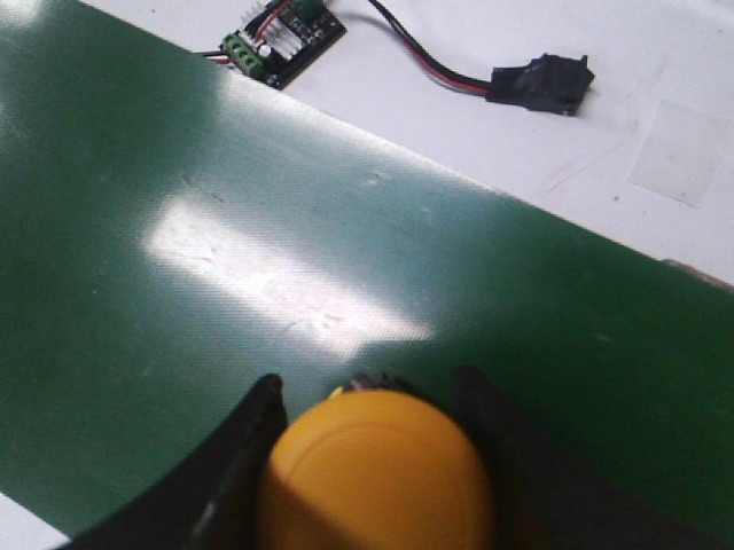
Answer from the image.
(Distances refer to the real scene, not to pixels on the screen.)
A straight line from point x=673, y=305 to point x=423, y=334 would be 0.070 m long.
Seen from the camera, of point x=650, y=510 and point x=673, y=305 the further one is point x=673, y=305.
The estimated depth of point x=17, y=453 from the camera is 0.170 m.
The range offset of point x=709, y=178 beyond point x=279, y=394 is 0.132 m.
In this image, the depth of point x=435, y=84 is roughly 0.254 m.
